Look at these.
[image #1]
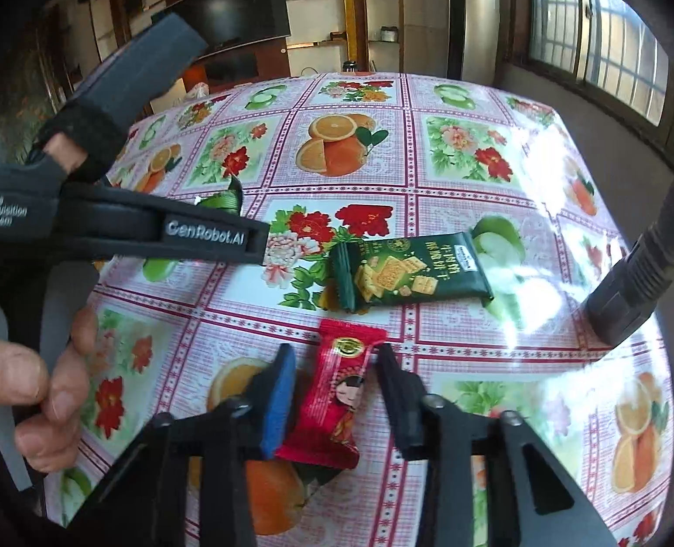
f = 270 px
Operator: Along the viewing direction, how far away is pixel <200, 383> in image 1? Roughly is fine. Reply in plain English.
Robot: From where the picture was taken, pixel <200, 383> in image 1 is about 12 cm away.
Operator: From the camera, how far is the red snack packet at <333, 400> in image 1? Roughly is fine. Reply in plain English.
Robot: From the lens, the red snack packet at <333, 400> in image 1 is about 10 cm away.
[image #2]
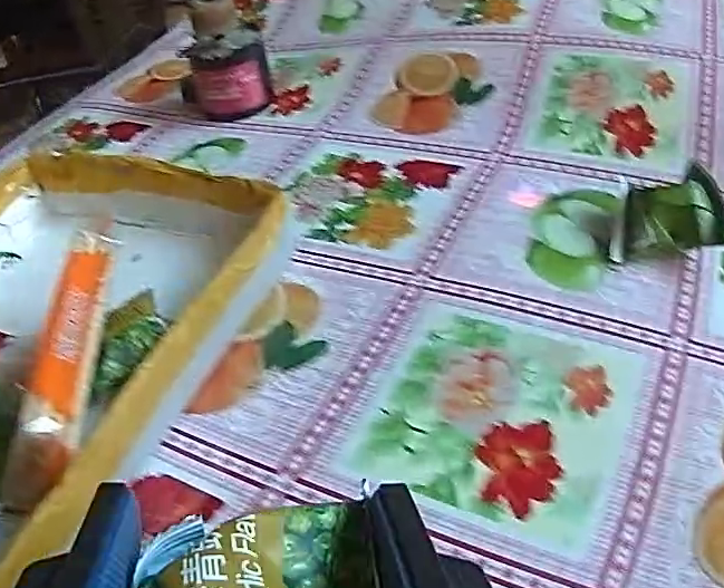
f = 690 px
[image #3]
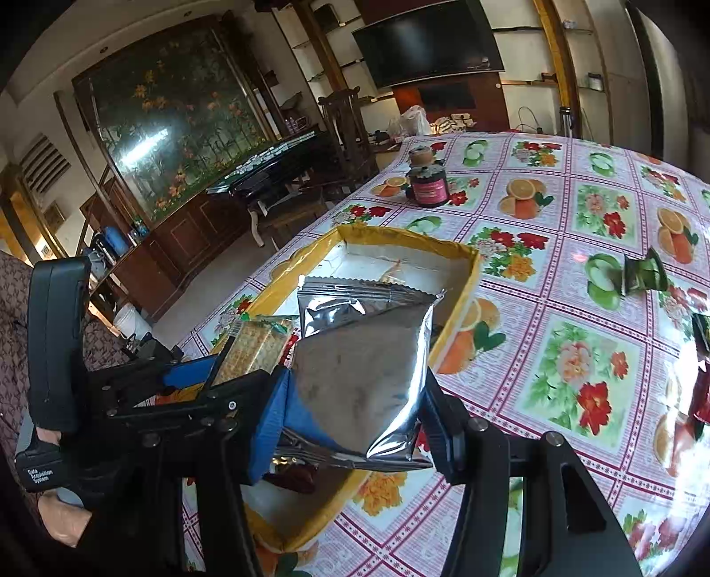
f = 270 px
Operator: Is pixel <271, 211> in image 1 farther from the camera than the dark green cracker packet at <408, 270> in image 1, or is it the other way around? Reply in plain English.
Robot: Between pixel <271, 211> in image 1 and the dark green cracker packet at <408, 270> in image 1, the one lying at greater depth is pixel <271, 211> in image 1.
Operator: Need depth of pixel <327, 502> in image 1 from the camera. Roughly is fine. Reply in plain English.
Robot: Pixel <327, 502> in image 1 lies at roughly 8 cm from the camera.
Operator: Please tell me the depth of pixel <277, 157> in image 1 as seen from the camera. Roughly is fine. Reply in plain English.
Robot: Pixel <277, 157> in image 1 sits 23 cm from the camera.
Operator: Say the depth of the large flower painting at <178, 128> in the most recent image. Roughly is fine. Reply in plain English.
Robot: The distance between the lens and the large flower painting at <178, 128> in the most recent image is 199 cm.
